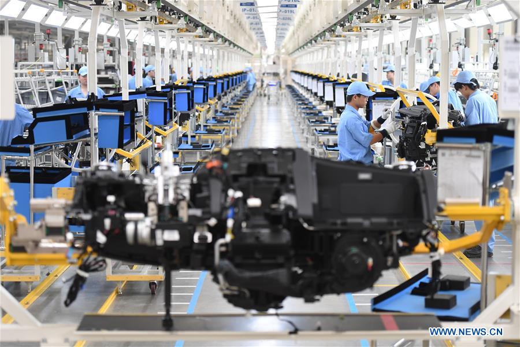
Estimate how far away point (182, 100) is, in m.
10.047
